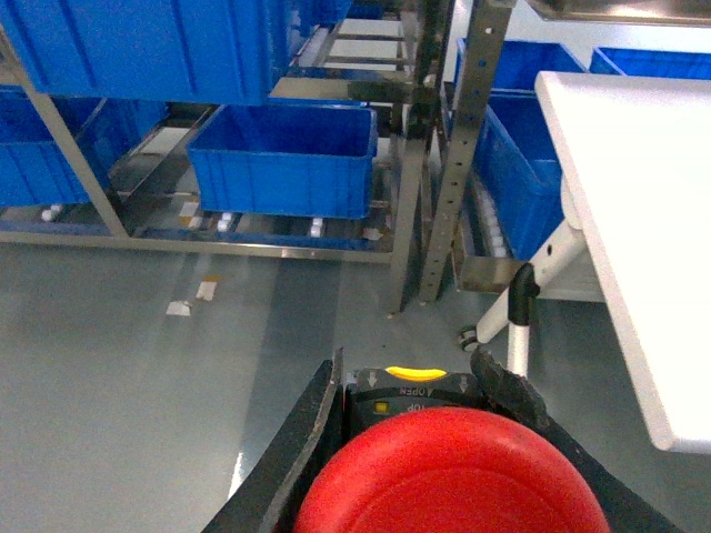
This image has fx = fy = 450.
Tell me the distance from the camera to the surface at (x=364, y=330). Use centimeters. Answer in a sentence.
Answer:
In this image, the depth of the surface at (x=364, y=330) is roughly 120.6 centimeters.
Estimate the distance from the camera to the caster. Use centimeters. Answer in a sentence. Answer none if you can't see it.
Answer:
The distance between the lens and the caster is 112.6 centimeters.
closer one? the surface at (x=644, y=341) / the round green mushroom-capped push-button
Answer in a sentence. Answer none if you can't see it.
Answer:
none
